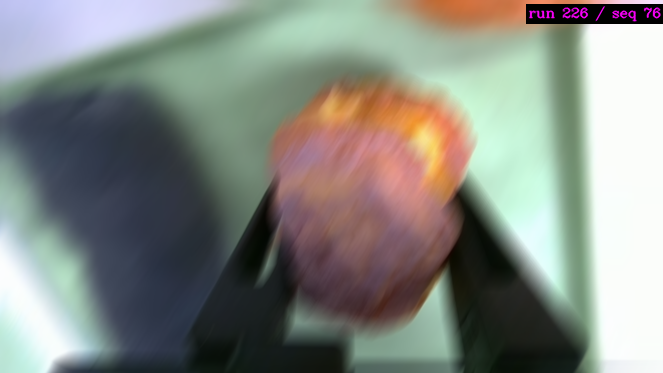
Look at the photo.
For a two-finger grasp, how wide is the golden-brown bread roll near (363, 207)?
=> To fit around the golden-brown bread roll near (363, 207), the fingers should spread 50 millimetres.
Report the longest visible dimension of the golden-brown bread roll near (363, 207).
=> At full length, the golden-brown bread roll near (363, 207) measures close to 77 millimetres.
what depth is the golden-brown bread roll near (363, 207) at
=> Looking through the camera, the golden-brown bread roll near (363, 207) is about 88 millimetres away.
